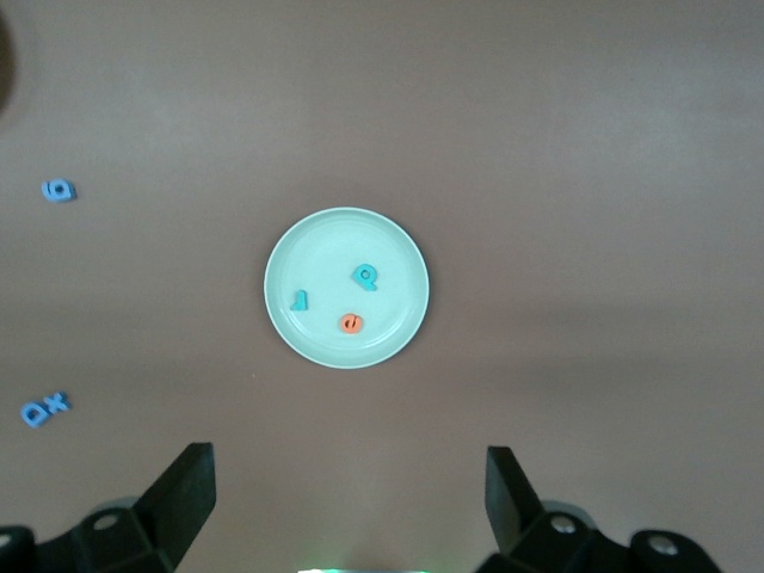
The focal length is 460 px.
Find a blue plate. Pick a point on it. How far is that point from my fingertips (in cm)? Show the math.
Where the fingertips would meet: at (354, 456), depth ≈ 16.4 cm
Blue plate: at (346, 271), depth ≈ 57.2 cm
Forward = object depth - fingertip depth = 57.2 - 16.4 = 40.8 cm
Right of the fingertips ≈ -3.6 cm
Down from the fingertips ≈ -8.0 cm
Total distance = √(forward² + right² + down²) = √(40.8² + (-3.6)² + (-8.0)²) = 41.7 cm
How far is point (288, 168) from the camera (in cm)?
55.3
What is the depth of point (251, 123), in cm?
54.3
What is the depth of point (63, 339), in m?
0.595
